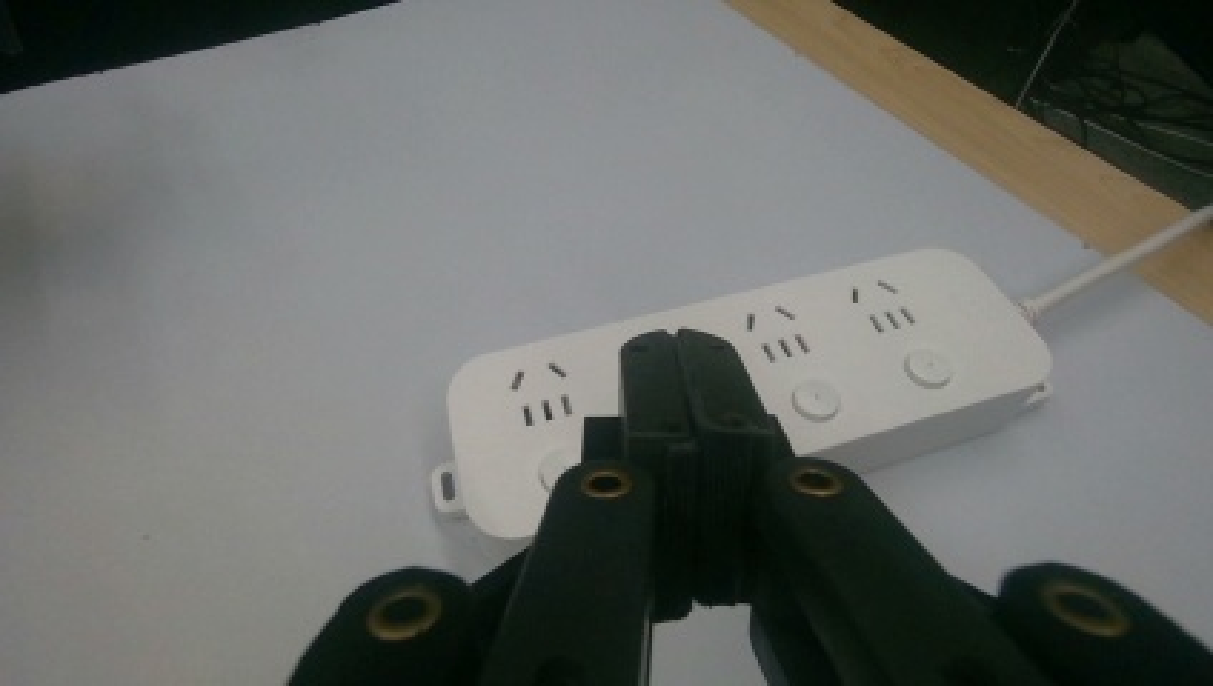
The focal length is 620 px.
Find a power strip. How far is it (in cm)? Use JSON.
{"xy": [859, 378], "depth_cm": 20.6}
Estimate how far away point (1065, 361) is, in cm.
24.8
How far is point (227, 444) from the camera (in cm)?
22.9
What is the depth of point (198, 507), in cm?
21.5
